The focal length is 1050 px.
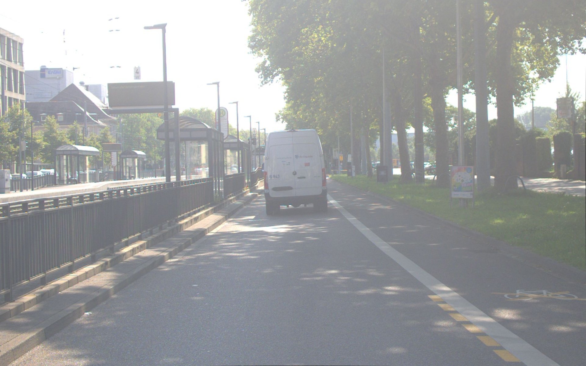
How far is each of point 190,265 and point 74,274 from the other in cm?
354

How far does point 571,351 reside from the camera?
8.60 metres

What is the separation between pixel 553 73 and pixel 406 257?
47431 millimetres

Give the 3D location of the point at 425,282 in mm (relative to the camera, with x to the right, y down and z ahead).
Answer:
(1746, 1328, 13555)

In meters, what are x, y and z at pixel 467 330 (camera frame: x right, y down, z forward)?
(1.65, 1.41, 9.82)

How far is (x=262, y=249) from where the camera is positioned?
63.8ft

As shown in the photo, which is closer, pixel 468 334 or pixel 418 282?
pixel 468 334

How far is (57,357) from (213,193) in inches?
932

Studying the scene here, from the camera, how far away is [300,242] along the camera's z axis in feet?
68.4

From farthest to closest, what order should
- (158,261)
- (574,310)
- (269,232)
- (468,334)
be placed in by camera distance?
1. (269,232)
2. (158,261)
3. (574,310)
4. (468,334)

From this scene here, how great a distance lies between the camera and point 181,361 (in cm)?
813

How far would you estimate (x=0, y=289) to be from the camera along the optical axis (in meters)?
9.62

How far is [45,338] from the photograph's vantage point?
28.7 feet

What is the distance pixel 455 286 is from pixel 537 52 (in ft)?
140

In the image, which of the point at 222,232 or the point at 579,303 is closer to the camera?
the point at 579,303

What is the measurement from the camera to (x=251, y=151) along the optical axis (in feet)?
182

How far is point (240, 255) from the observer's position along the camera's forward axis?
1795cm

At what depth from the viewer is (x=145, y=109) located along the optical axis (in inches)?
1038

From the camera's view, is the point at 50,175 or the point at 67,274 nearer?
the point at 67,274

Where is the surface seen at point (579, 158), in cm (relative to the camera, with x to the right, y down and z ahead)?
(1696, -122, 6147)

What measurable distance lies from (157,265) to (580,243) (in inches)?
260

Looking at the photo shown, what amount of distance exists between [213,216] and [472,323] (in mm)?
20339

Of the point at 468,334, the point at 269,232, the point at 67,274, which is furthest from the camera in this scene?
the point at 269,232
